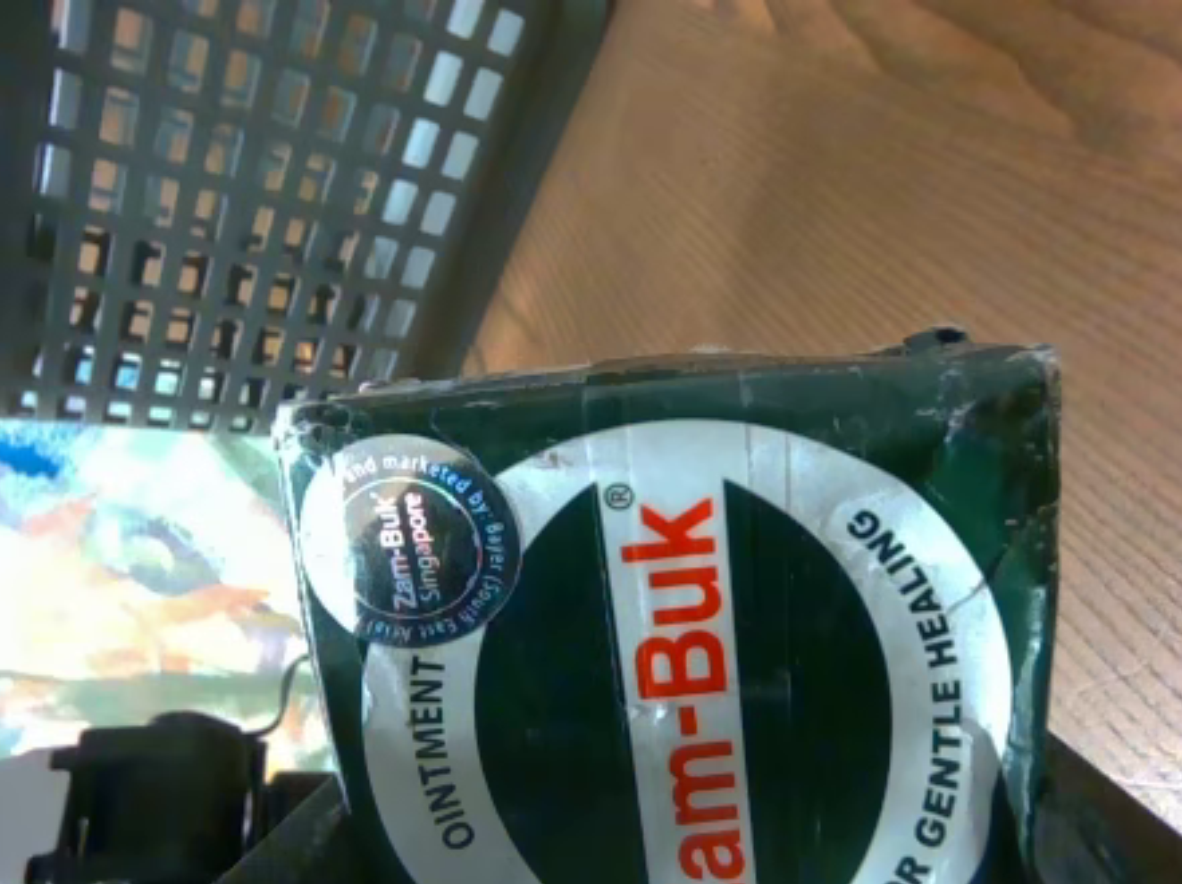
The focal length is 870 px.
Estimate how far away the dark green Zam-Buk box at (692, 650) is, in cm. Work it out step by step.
True size: about 6.0 cm
Endpoints: (315, 657), (1050, 645)
Size in pixels = sqrt((1050 - 315)^2 + (657 - 645)^2) = 735 px
Distance = focal length * true size / size in pixels = 870 * 6.0 / 735 = 7.1 cm
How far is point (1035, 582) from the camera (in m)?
0.070
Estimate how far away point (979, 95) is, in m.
0.233
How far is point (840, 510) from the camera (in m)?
0.069
